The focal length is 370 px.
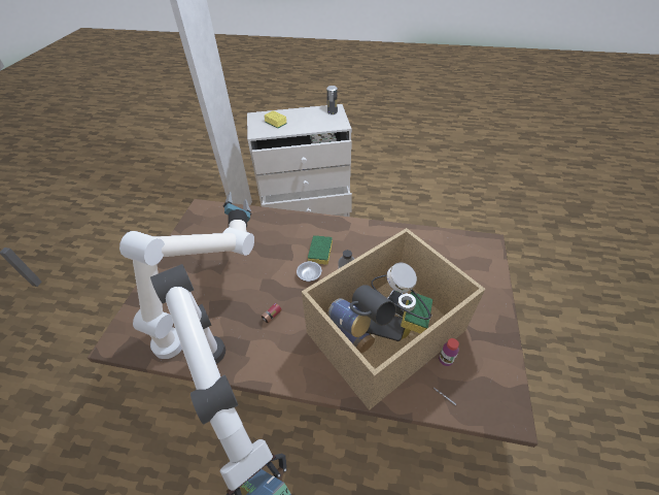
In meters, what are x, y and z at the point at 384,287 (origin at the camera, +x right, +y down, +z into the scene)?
(0.190, 0.137, 1.294)

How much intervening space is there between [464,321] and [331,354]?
1.315 ft

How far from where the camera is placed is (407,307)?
104.0 centimetres

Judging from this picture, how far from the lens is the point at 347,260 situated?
121.9 cm

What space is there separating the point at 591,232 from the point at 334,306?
2.101m

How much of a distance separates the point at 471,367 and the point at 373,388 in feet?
1.171

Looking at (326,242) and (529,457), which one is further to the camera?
(529,457)

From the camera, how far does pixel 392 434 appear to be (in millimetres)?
1588

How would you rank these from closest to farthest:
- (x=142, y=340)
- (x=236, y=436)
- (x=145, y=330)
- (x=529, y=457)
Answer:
(x=236, y=436) → (x=145, y=330) → (x=142, y=340) → (x=529, y=457)

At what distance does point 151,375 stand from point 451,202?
2086mm

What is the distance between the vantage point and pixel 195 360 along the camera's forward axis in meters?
0.741

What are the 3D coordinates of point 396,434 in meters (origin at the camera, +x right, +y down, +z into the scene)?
(0.286, 0.792, 1.587)

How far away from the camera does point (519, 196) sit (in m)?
2.616

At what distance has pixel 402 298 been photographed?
3.499ft

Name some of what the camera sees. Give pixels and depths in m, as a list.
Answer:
- bottle (449, 352): 1.048 m
- mug (371, 304): 0.977 m
- can (402, 277): 1.075 m
- sponge (417, 310): 1.061 m

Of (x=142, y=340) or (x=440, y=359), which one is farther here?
(x=142, y=340)

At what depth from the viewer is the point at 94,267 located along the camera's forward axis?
7.408 feet

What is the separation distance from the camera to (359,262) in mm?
1104
